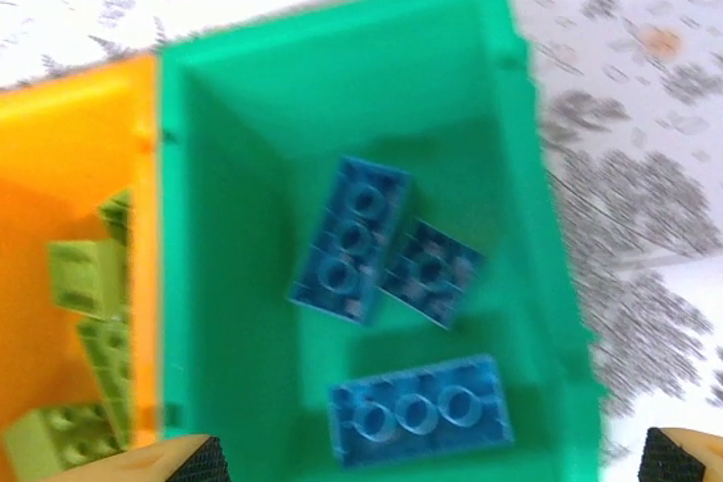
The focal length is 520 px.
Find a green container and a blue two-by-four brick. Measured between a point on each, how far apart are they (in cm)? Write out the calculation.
Green container: at (407, 80), depth ≈ 19.6 cm
Blue two-by-four brick: at (440, 408), depth ≈ 18.7 cm
Difference in the image plane ≈ 12.3 cm
Depth difference = 19.6 − 18.7 = 0.9 cm
Distance = √(difference in the image plane² + depth difference²) = √(12.3² + 0.9²) = 12.3 cm
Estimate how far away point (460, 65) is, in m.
0.190
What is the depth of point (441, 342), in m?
0.212
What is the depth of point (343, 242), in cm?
20.6
